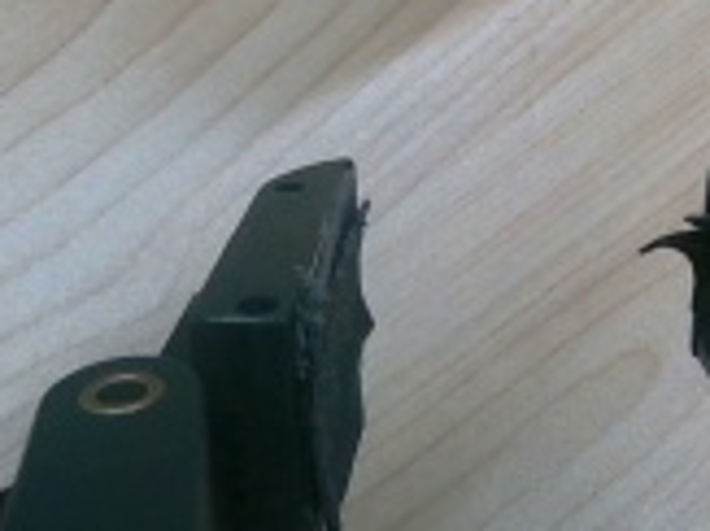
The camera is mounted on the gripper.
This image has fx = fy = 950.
Estimate how far from the lens pixel (411, 150) is.
a: 12.5 in b: 23.7 in c: 6.6 in
c
Estimate how far from the lens pixel (302, 215) is.
a: 39.2 in b: 3.9 in c: 18.2 in d: 8.5 in
b
Estimate how far from the lens pixel (450, 380) is.
a: 6.0 in b: 3.7 in
a
Estimate how far from the lens pixel (102, 354) is.
a: 12.9 in b: 6.0 in
b
Estimate how far from the lens pixel (132, 494) is.
a: 4.6 in b: 1.6 in c: 2.7 in d: 0.9 in
c
Estimate how far from the lens pixel (546, 250) is.
a: 11.0 in b: 19.0 in c: 6.3 in
c
What distance separates pixel (80, 228) from the camera?
a: 1.8 in b: 6.3 in c: 2.7 in d: 4.1 in
b
Estimate, in the real 3D scene, the distance from pixel (80, 228) to pixel (132, 494).
a: 3.9 in b: 1.2 in c: 2.1 in
a
